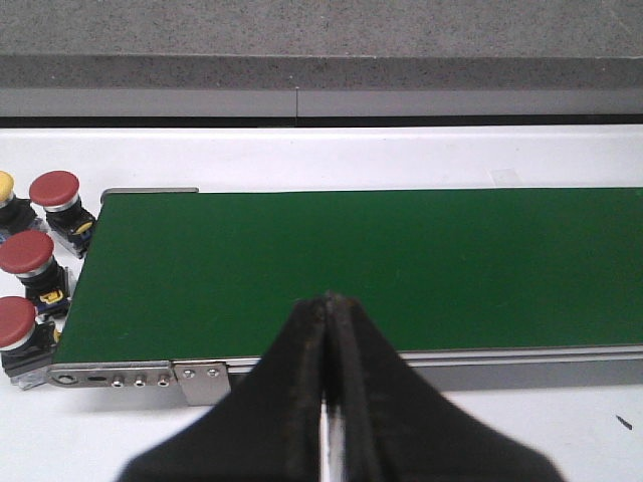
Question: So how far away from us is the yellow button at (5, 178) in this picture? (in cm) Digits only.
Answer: 40.6

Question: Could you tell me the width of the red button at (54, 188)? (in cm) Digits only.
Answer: 3.7

